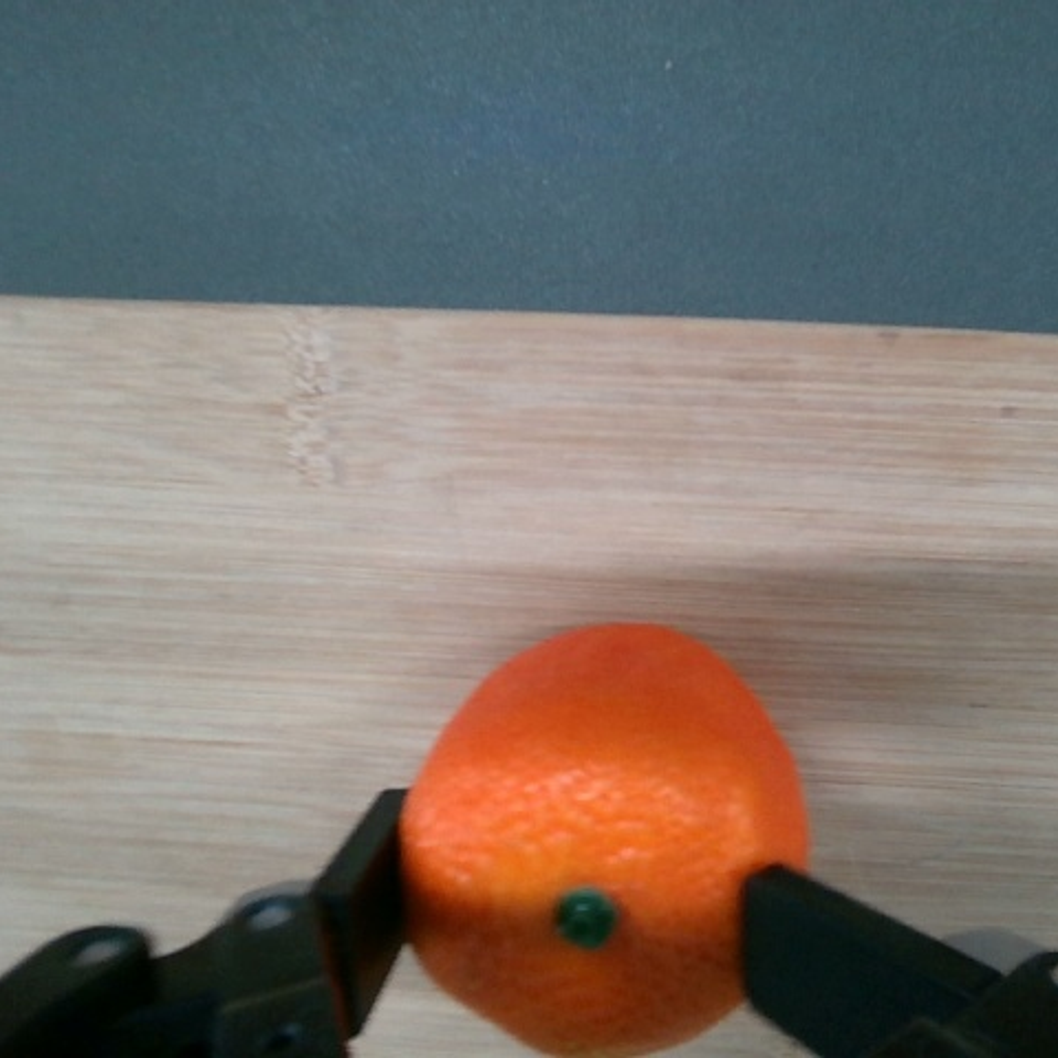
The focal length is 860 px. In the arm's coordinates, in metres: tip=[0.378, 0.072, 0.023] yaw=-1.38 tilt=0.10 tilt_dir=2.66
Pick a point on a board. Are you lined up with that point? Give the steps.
Board: at (607, 463)
Spot straight below the gripper: (601, 861)
Gap right in the picture ~ 0.002 m
Gap up in the picture ~ 0.076 m
Picture right, in the arm's axes = (cos(yaw), sin(yaw)) = (cos(-1.38), sin(-1.38)) = (0.190, -0.982)
Picture up, in the arm's axes = (-sin(yaw), cos(yaw)) = (0.982, 0.190)
Move = gap right * picture right + gap up * picture up = 0.002 * (0.190, -0.982) + 0.076 * (0.982, 0.190) = (0.075, 0.012) m
Goal = tip + move = (0.378, 0.072) + (0.075, 0.012) = (0.453, 0.084) m
Distance to move = sqrt(0.075**2 + 0.012**2) = 0.076 m
Lined up (within 0.02 m)? 0.076 >= 0.02, so no
